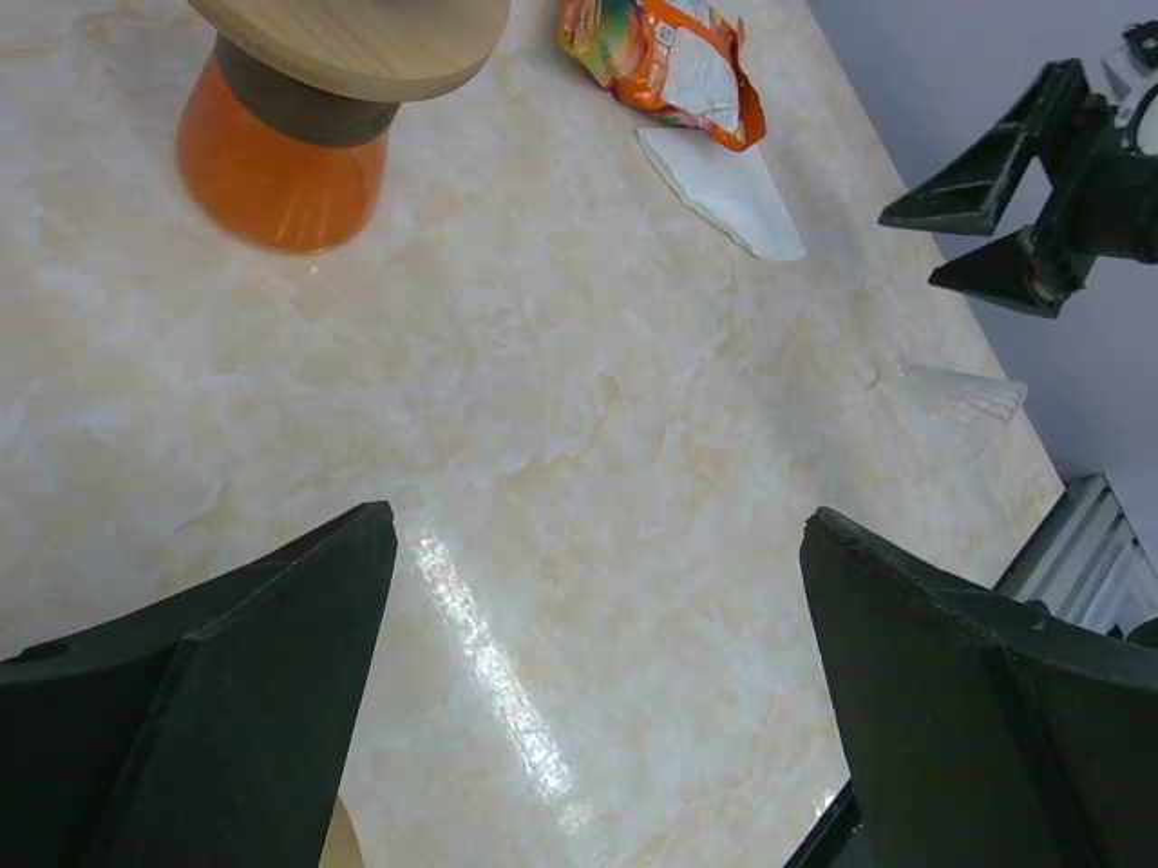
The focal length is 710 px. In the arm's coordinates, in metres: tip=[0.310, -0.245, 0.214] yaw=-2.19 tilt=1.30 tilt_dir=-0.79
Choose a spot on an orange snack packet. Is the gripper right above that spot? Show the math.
Orange snack packet: at (664, 55)
Going straight down, the gripper lands at: (366, 624)
Offset right in the image ≈ 0.142 m
Offset up in the image ≈ 0.378 m
Image right, in the arm's axes = (cos(yaw), sin(yaw)) = (cos(-2.19), sin(-2.19)) = (-0.580, -0.814)
Image up, in the arm's axes = (-sin(yaw), cos(yaw)) = (0.814, -0.580)
Move = offset right × image right + offset up × image up = 0.142 × (-0.580, -0.814) + 0.378 × (0.814, -0.580) = (0.225, -0.335) m
Goal = tip + move = (0.310, -0.245) + (0.225, -0.335) = (0.535, -0.580) m
Distance to move = √(0.225² + (-0.335)²) = 0.404 m
Lined up (within 0.02 m)? 0.404 ≥ 0.02, so no
